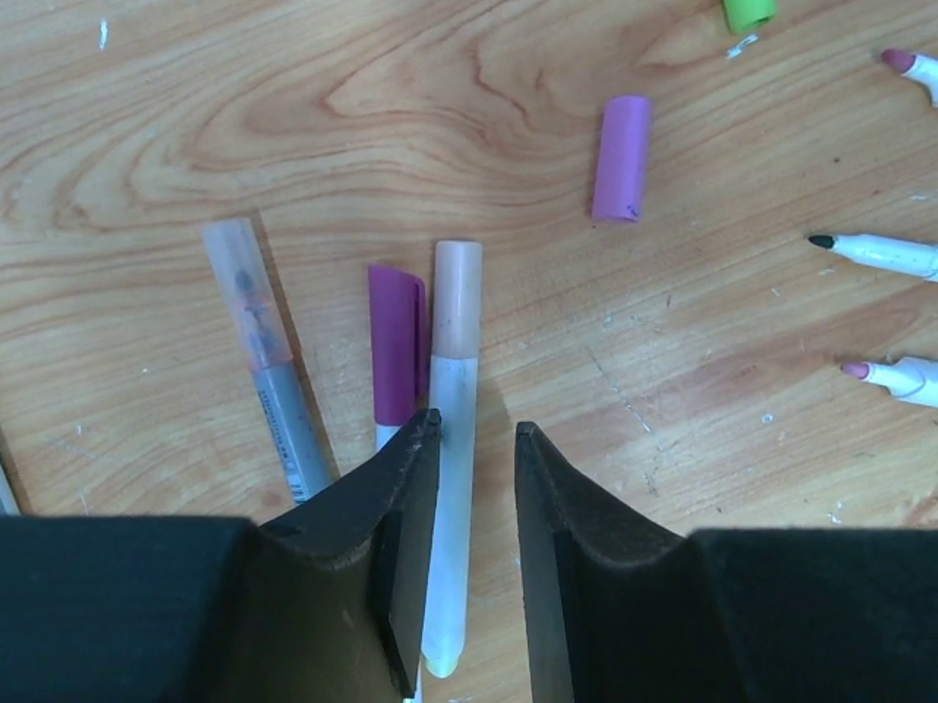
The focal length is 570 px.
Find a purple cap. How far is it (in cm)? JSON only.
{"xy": [626, 120], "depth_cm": 14.4}
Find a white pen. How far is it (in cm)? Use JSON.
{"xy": [881, 252], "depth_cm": 15.4}
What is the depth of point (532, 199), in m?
0.155
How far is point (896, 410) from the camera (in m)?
0.168
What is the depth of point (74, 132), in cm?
14.7
